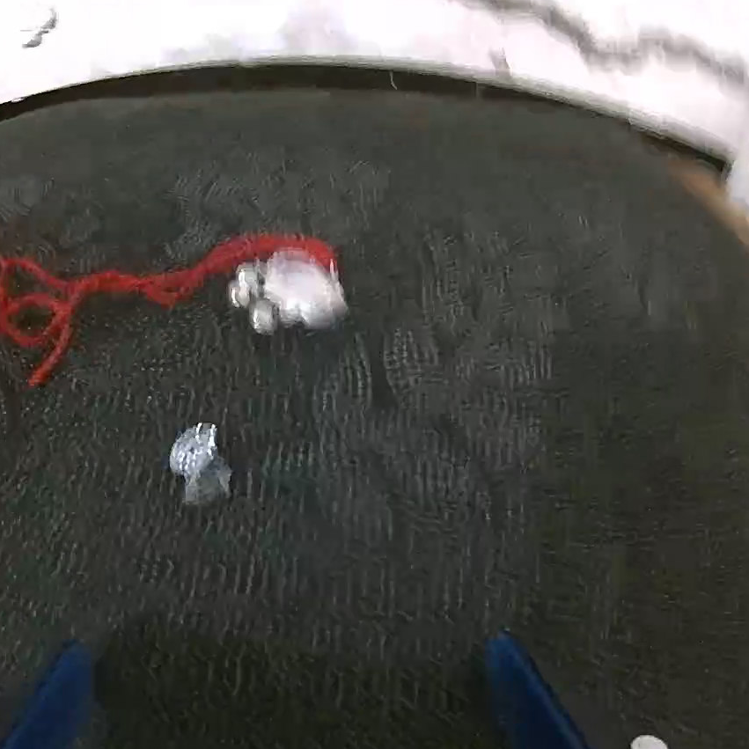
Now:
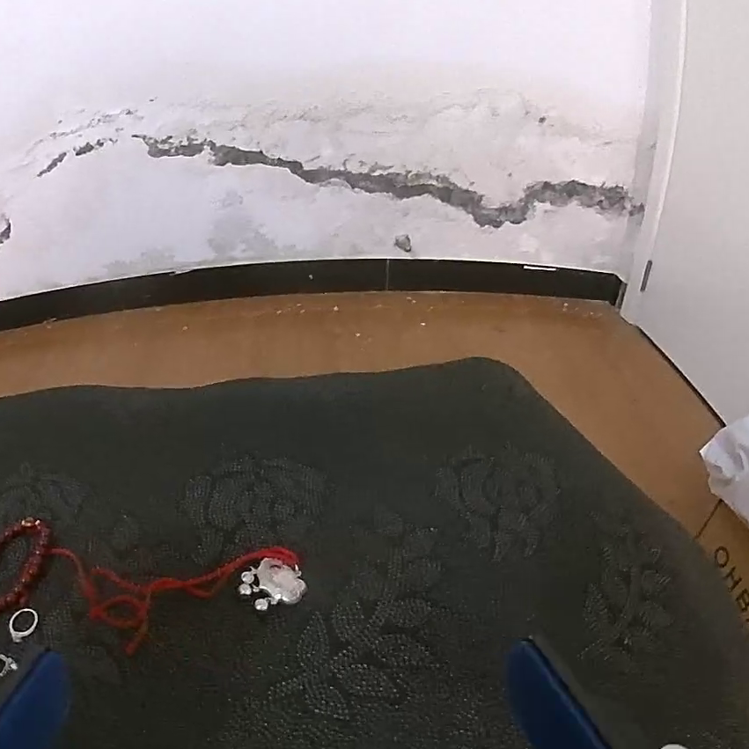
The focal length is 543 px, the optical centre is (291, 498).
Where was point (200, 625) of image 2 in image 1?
[152, 343]
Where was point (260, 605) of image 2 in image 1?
[259, 323]
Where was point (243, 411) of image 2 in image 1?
[282, 105]
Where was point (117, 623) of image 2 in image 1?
[28, 342]
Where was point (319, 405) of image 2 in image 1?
[391, 107]
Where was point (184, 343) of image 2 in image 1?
hidden
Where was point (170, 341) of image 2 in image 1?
hidden
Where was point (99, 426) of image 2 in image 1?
[86, 126]
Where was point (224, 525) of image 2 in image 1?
[226, 214]
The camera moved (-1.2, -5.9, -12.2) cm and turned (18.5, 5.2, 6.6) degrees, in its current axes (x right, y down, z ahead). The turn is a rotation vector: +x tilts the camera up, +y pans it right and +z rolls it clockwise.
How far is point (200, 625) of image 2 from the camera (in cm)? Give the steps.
Match in image 1: (152, 343)
Lens distortion: too large to triangulate
Depth ~ 28.8 cm
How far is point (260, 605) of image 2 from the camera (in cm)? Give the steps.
Match in image 1: (259, 323)
Lens distortion: too large to triangulate
Depth ~ 29.0 cm
